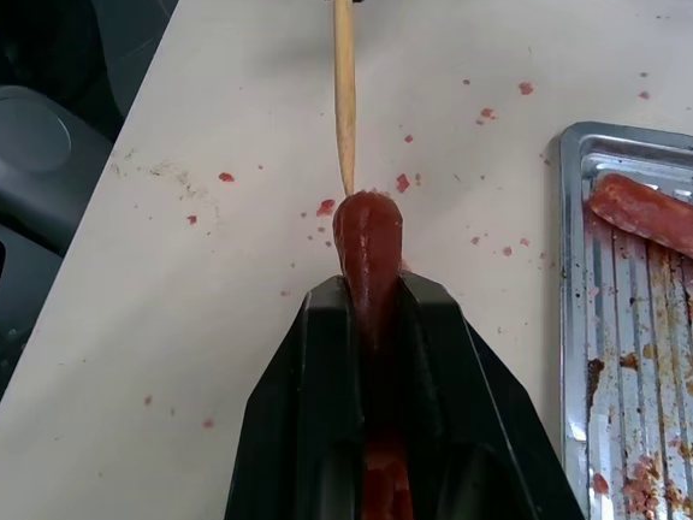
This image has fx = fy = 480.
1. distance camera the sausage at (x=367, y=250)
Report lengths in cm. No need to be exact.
9 cm.
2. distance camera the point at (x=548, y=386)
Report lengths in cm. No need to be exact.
16 cm.
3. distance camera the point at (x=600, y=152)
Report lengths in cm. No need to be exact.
20 cm.
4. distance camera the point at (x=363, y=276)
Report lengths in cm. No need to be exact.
9 cm.
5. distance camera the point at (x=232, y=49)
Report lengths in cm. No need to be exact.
22 cm.
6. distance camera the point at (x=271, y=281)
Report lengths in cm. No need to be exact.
17 cm.
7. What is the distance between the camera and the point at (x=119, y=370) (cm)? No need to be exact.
16 cm.
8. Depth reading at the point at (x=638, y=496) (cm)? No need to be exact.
15 cm.
